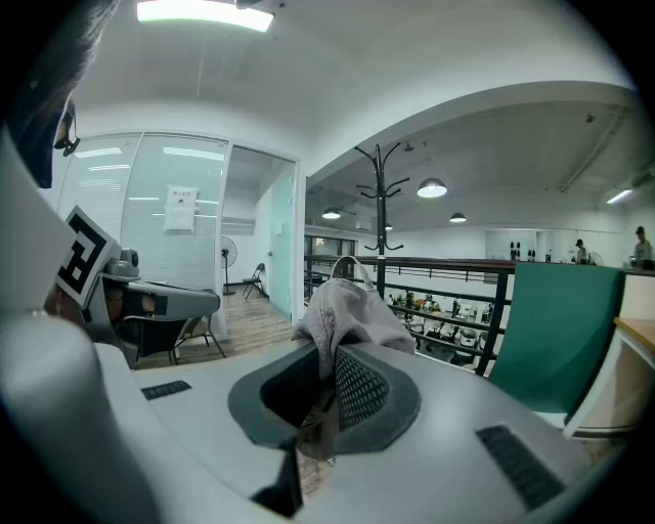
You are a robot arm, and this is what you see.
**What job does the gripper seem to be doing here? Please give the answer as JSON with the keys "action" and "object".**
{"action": "holding up or moving", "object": "grey fabric item with a loop"}

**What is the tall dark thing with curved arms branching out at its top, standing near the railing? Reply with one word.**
Rack

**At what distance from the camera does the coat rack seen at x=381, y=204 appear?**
0.90 meters

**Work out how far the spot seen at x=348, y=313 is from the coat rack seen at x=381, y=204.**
0.94 meters

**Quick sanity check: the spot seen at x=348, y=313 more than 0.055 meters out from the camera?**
Yes

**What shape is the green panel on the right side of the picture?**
It is roughly a rectangle, with its edges slanted by the wide-angle view.

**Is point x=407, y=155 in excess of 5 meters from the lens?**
No

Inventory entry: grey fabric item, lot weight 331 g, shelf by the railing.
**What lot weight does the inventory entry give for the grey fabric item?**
331 g

